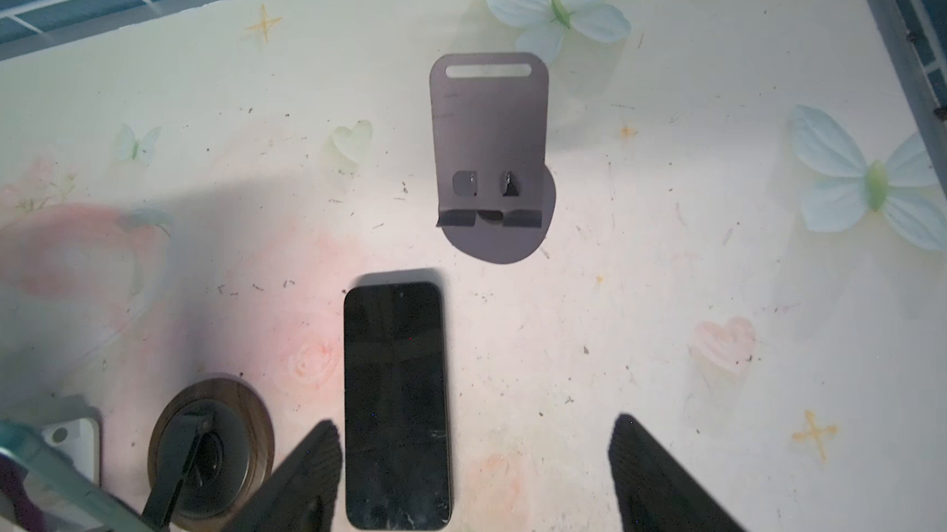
The true width of the empty grey stand is 6.0 centimeters.
Looking through the camera, the empty grey stand is about 19.8 centimeters away.
